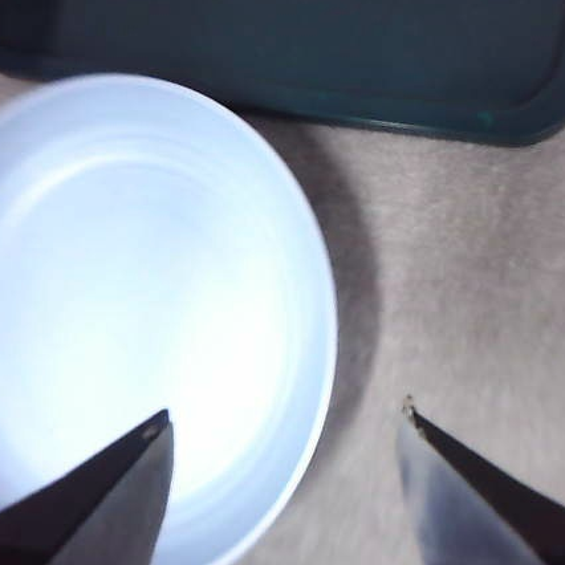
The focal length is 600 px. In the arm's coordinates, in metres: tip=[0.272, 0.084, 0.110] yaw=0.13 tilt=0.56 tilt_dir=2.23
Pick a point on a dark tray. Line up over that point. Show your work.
Dark tray: at (480, 66)
Spot straight below the gripper: (371, 419)
Error right in the image ≈ 0.041 m
Error up in the image ≈ 0.126 m
Image right, in the arm's axes = (cos(yaw), sin(yaw)) = (cos(0.13), sin(0.13)) = (0.992, 0.130)
Image up, in the arm's axes = (-sin(yaw), cos(yaw)) = (-0.130, 0.992)
Move = error right × image right + error up × image up = 0.041 × (0.992, 0.130) + 0.126 × (-0.130, 0.992) = (0.024, 0.130) m
Target = tip + move = (0.272, 0.084) + (0.024, 0.130) = (0.296, 0.214) m
Length of the move = √(0.024² + 0.130²) = 0.132 m
Lined up before the move (within 0.02 m)? 0.132 ≥ 0.02, so no
